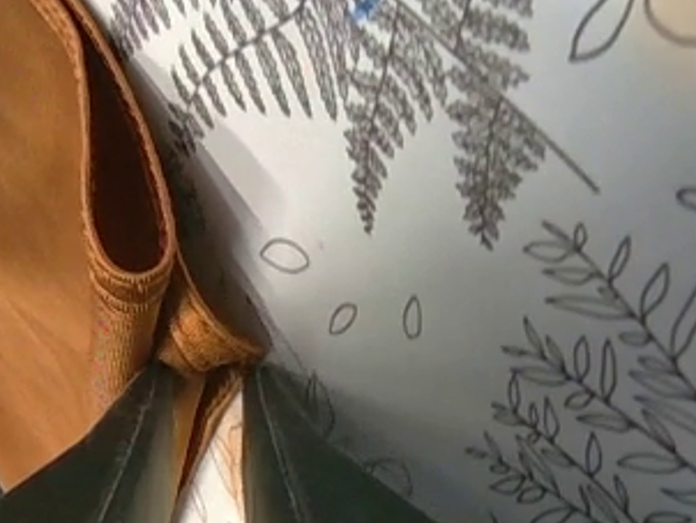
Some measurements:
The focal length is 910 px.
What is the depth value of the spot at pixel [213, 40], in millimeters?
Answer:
Approximately 124 millimeters
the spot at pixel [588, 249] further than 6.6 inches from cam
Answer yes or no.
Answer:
No
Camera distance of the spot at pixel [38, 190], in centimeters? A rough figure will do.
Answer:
Approximately 20 centimeters
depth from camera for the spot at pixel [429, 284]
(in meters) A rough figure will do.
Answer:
Approximately 0.11 meters
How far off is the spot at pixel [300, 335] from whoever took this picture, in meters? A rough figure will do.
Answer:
Approximately 0.14 meters
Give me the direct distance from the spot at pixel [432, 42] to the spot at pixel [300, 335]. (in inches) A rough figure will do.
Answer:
Approximately 2 inches
